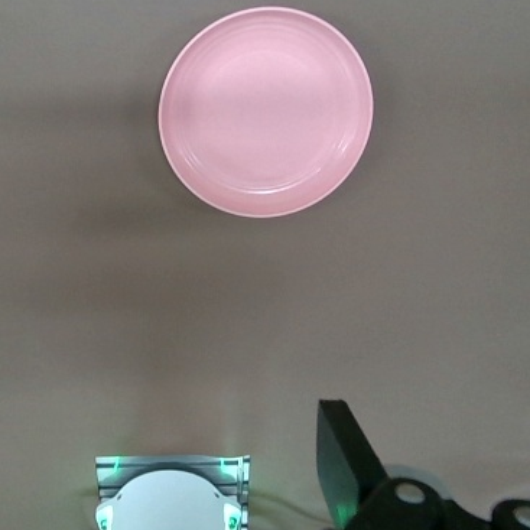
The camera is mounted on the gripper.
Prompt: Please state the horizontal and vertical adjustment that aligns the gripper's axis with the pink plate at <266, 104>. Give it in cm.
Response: Move 8.3 cm right and 12.1 cm up.

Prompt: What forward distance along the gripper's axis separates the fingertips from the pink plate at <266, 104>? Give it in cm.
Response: That'd be 38.2 cm.

